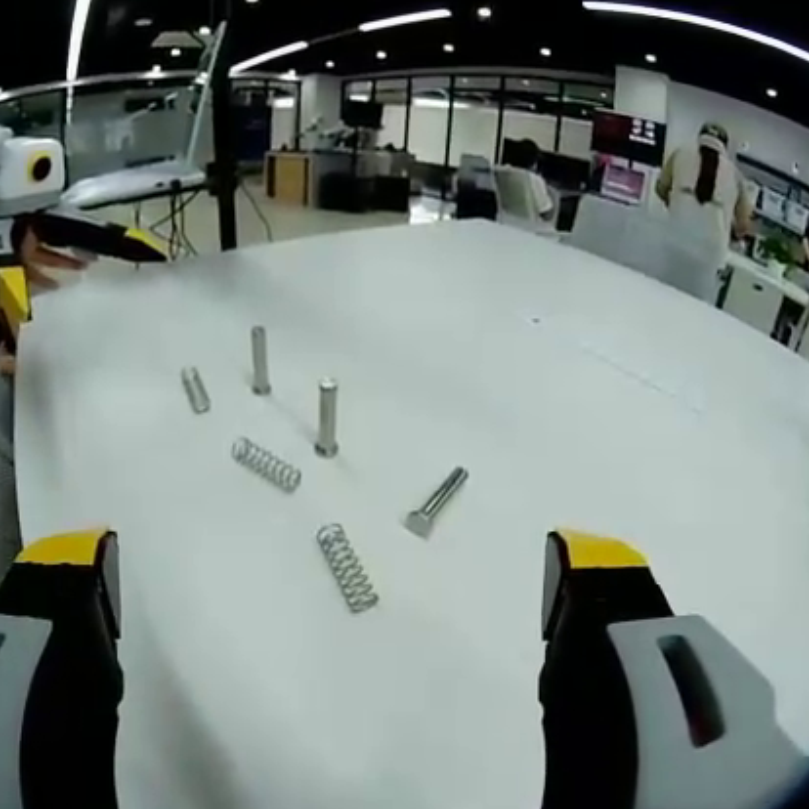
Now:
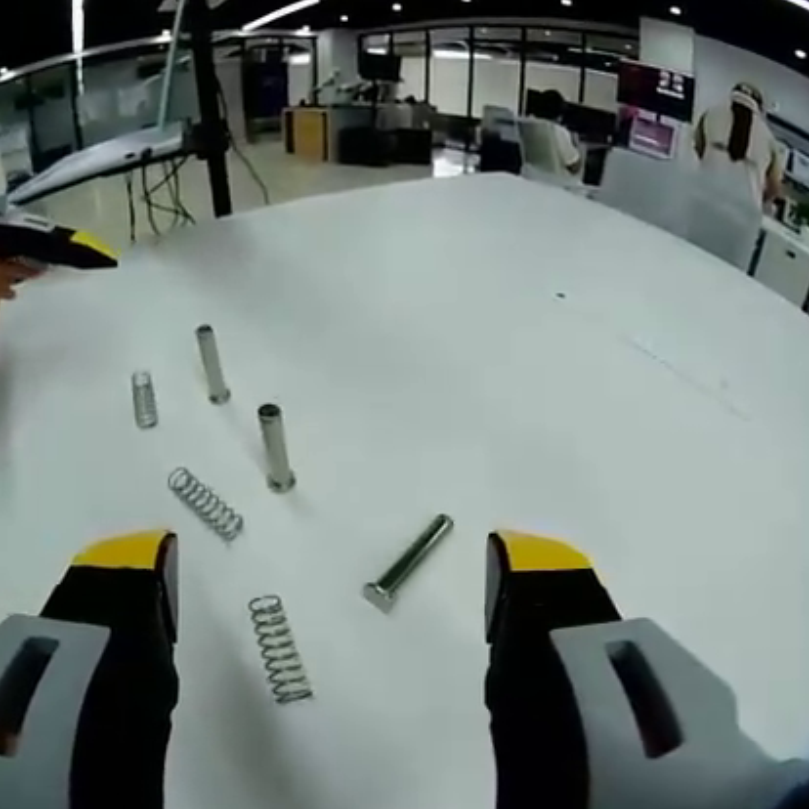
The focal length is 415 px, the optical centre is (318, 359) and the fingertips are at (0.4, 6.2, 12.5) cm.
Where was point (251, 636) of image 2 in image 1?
[319, 560]
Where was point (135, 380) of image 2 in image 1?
[184, 374]
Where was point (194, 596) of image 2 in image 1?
[262, 536]
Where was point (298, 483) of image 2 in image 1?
[340, 450]
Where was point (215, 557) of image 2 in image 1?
[279, 504]
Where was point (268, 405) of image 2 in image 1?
[327, 379]
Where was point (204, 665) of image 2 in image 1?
[275, 591]
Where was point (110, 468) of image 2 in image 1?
[171, 443]
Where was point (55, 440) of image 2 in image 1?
[111, 424]
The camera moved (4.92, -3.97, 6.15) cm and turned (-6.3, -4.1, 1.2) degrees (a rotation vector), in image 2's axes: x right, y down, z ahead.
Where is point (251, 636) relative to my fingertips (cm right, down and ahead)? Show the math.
Match in image 1: (319, 560)
Lens distortion: too large to triangulate
Estimated depth ~ 15.7 cm
Right of the camera ~ -3.1 cm
Down from the camera ~ 12.6 cm
From the fingertips = (right, down, depth) - fingertips = (-3.1, 12.6, 15.7) - (0.4, 6.2, 12.5) = (-3.5, 6.4, 3.2) cm
Would closing now pinch that exact spot? no
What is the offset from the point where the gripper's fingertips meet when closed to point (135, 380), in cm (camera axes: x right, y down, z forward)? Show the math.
Match in image 1: (184, 374)
Lens distortion: too large to triangulate
Estimated depth ~ 30.3 cm
Right of the camera ~ -14.3 cm
Down from the camera ~ 1.6 cm
From the fingertips = (right, down, depth) - fingertips = (-14.3, 1.6, 30.3) - (0.4, 6.2, 12.5) = (-14.7, -4.6, 17.8) cm
Would closing now pinch that exact spot? no
